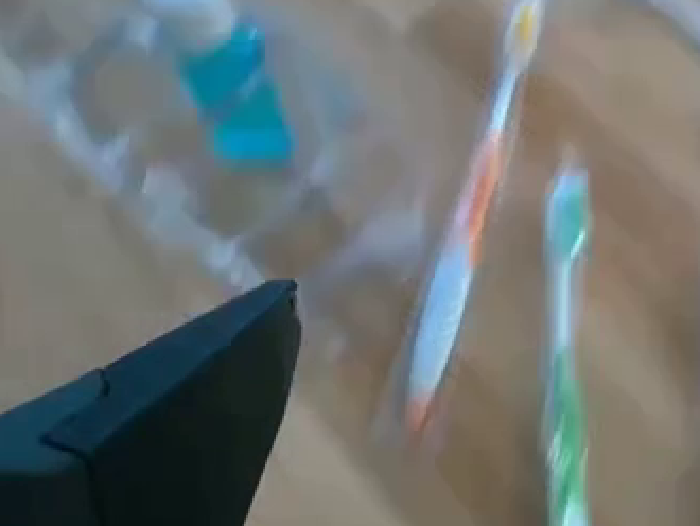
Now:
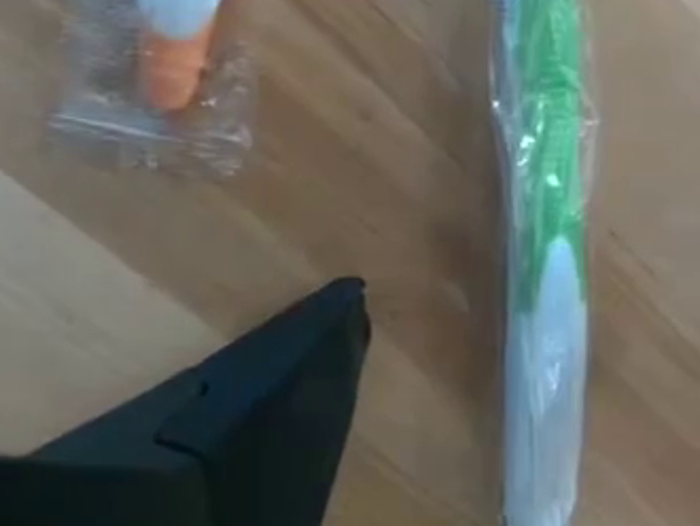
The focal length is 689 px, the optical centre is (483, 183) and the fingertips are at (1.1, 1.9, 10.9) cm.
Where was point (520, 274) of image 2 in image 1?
[555, 517]
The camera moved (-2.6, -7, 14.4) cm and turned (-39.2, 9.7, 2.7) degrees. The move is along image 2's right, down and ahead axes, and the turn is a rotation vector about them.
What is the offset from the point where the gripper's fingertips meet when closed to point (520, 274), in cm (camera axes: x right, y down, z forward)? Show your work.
Match in image 1: (555, 517)
Lens distortion: small
Without the rotation = (555, 517) rotated by (39.2, -9.7, -2.7) degrees = (436, 18)
Parallax in y = 18 − 274 = -256 px
Pixels from centre = 18 − 183 = -165 px
Depth = (focal length × move down − pixels from centre × move ahead) / parallax = (689 × (-7) − (-165) × 14.4) / (-256) = (-4823 − (-2376)) / (-256) = -2447 / (-256) = 9.6 cm
Right of the camera = (x − centre x) × depth / focal length = (520 − 483) × 9.6 / 689 = 0.5 cm
Down from the camera = (y − centre y) × depth / focal length = (274 − 183) × 9.6 / 689 = 1.3 cm
From the fingertips = (right, down, depth) − fingertips = (0.5, 1.3, 9.6) − (1.1, 1.9, 10.9) = (-0.6, -0.6, -1.3) cm
Between the fingers? maybe
